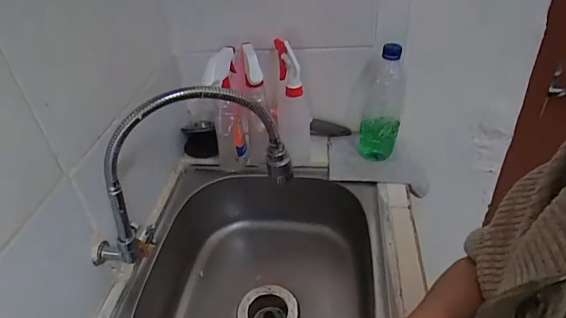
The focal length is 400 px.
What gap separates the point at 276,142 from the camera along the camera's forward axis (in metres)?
0.583

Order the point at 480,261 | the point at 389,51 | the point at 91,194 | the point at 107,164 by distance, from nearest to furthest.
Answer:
the point at 480,261 → the point at 107,164 → the point at 91,194 → the point at 389,51

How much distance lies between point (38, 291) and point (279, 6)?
544 mm

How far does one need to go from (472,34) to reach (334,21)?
9.42 inches

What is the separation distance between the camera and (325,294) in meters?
0.748

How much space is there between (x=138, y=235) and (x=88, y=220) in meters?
0.072

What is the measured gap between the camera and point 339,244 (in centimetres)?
80.2

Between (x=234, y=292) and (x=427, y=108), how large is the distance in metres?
0.550

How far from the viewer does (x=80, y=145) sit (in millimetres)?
518

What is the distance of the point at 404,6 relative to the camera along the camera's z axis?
0.831m

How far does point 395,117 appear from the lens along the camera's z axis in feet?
2.482

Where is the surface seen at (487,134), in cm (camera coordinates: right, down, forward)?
(43.8, -5.2, 86.1)

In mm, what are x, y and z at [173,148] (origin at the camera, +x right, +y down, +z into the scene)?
(-232, -22, 851)

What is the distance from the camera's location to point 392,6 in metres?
0.793

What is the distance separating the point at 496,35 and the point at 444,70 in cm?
11.3

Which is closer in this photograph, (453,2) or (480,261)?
(480,261)

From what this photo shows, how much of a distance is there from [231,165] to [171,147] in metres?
0.140

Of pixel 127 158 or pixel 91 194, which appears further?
pixel 127 158

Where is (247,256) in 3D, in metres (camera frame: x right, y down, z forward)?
(-0.075, 0.209, 0.861)

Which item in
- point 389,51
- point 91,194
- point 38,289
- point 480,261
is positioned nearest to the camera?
point 480,261

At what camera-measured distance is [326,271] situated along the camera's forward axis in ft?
2.591

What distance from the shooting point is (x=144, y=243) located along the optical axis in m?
0.593

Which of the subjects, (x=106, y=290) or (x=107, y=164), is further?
(x=106, y=290)
